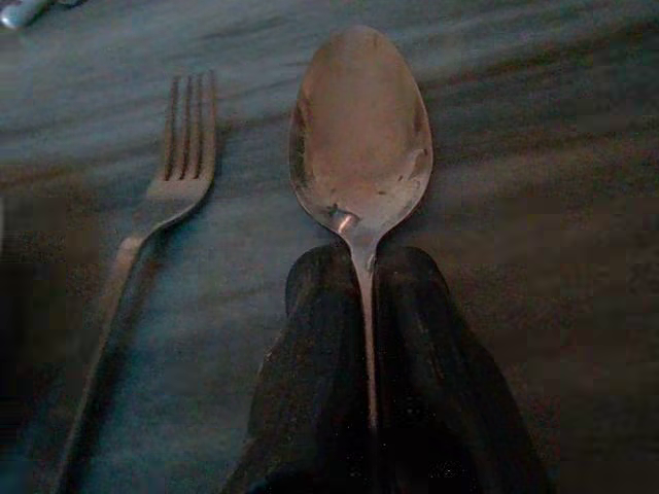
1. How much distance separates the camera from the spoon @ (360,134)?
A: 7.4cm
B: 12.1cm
B: 12.1cm
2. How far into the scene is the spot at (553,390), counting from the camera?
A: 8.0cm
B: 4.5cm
A: 8.0cm
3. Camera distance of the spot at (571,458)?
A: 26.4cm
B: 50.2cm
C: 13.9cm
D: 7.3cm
D: 7.3cm
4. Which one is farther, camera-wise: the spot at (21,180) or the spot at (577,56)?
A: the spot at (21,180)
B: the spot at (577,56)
A: the spot at (21,180)
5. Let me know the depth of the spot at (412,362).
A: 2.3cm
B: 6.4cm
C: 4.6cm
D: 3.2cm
B: 6.4cm
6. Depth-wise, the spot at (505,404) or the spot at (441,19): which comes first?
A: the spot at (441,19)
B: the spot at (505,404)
B: the spot at (505,404)
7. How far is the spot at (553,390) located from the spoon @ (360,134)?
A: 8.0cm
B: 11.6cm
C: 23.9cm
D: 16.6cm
A: 8.0cm
